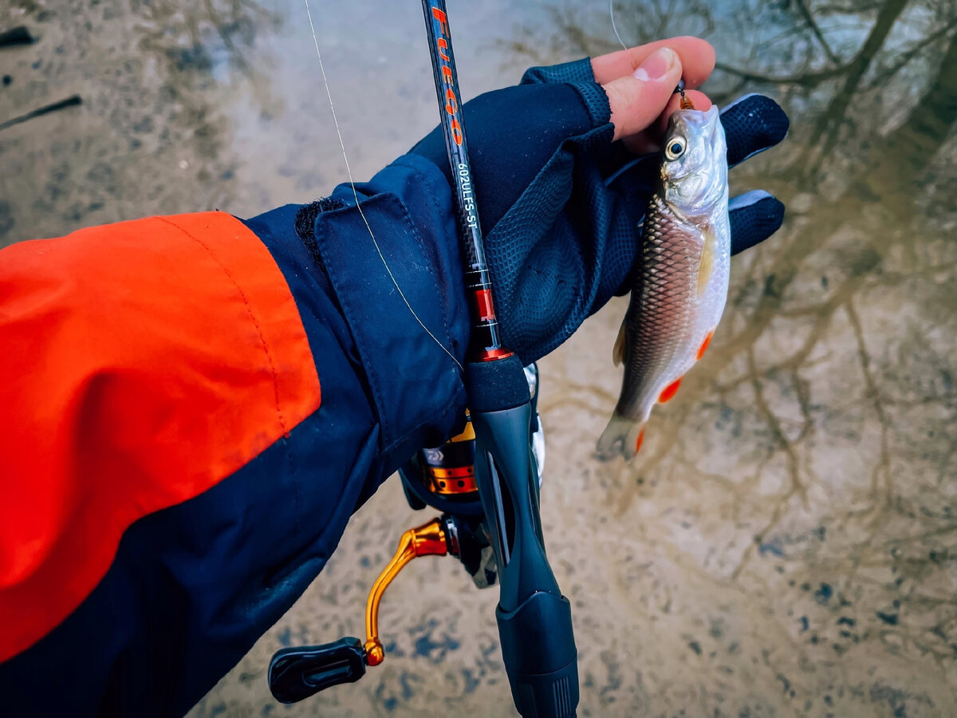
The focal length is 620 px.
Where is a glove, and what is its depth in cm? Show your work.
Pixel: (577, 196)
Endpoints: (482, 228), (786, 121)
Span in pixels = √((786 - 482)² + (228 - 121)²) = 322 px
Physical span ≈ 14.5 cm
Distance = focal length × physical span / span in pixels = 620 × 14.5 / 322 = 27.9 cm
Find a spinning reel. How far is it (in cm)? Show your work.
Pixel: (427, 539)
Endpoints: (295, 700), (536, 367)
Span in pixels = √((536 - 295)² + (700 - 367)²) = 411 px
Physical span ≈ 18.0 cm
Distance = focal length × physical span / span in pixels = 620 × 18.0 / 411 = 27.2 cm
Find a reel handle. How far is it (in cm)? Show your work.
Pixel: (315, 668)
Endpoints: (269, 681), (364, 652)
Span in pixels = √((364 - 269)² + (681 - 652)²) = 99 px
Physical span ≈ 4.0 cm
Distance = focal length × physical span / span in pixels = 620 × 4.0 / 99 = 25.1 cm
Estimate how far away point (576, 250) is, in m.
0.296
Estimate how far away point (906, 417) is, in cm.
43.9
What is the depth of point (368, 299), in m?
0.222
